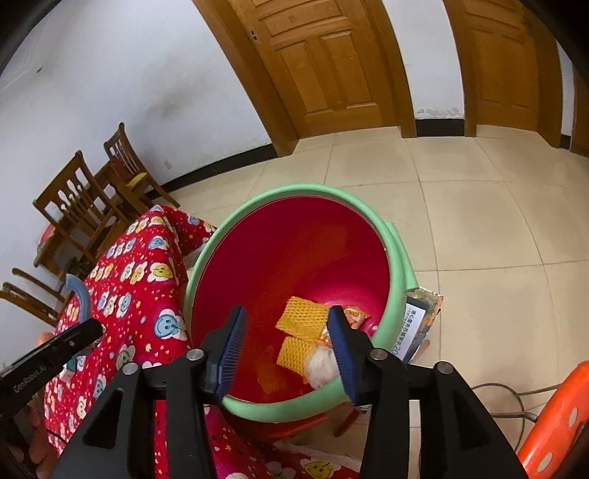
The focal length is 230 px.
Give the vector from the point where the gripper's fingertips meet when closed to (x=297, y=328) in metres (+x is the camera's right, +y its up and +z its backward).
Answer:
(0.013, -0.091, -0.239)

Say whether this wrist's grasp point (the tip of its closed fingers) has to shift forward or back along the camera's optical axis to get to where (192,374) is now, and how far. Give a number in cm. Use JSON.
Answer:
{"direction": "back", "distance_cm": 6.6}

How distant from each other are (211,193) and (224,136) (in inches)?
18.11

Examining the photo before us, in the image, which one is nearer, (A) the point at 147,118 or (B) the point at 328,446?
(B) the point at 328,446

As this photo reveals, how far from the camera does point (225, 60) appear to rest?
101.2 centimetres

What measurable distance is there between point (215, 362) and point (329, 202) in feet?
0.68

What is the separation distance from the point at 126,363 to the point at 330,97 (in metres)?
1.70

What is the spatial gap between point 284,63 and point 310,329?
5.284 feet

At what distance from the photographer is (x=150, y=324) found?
184 millimetres

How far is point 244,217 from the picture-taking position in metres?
0.29

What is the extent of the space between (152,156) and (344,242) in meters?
2.27

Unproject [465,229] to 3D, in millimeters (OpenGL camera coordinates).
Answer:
(676, 87, -678)

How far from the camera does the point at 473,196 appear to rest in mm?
738

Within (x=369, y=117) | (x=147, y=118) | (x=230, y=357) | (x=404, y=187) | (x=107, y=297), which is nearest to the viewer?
(x=230, y=357)

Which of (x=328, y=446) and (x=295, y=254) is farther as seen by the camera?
(x=328, y=446)

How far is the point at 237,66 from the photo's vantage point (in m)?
1.03

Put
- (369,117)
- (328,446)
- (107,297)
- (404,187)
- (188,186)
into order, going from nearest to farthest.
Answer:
(107,297) → (328,446) → (404,187) → (369,117) → (188,186)

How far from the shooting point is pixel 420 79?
0.83 m

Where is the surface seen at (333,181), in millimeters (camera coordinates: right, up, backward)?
(234, 378, -1160)

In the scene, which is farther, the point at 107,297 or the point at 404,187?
the point at 404,187

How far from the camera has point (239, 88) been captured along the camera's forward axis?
3.868ft

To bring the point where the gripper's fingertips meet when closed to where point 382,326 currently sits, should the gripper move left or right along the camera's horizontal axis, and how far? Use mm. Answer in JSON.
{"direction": "right", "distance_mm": 61}

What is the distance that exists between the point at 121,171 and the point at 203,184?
0.77 metres

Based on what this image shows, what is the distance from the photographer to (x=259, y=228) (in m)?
0.30

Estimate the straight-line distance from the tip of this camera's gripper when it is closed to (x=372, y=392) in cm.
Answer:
7.4

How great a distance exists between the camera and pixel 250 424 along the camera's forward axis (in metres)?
0.17

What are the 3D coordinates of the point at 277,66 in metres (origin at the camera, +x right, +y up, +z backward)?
(-0.085, 1.270, -1.177)
